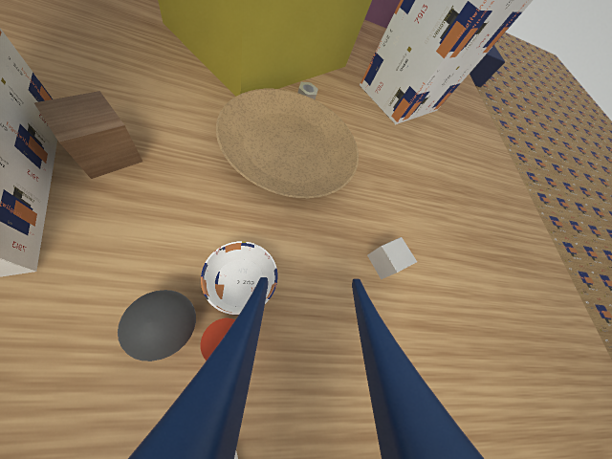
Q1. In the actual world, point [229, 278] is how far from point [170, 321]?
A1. about 2.3 inches

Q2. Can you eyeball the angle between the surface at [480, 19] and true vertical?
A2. about 0°

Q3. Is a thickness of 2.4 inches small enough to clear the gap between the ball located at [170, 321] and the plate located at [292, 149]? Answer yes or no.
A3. yes

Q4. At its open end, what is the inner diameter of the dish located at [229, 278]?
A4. about 2.1 inches

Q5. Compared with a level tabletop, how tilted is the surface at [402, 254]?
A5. about 0°

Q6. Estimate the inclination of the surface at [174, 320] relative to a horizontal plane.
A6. about 35°

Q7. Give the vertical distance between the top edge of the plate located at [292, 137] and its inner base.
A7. about 0.5 inches

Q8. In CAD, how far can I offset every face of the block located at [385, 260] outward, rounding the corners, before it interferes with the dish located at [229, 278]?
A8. about 4.0 inches

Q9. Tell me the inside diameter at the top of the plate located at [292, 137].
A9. about 6.4 inches

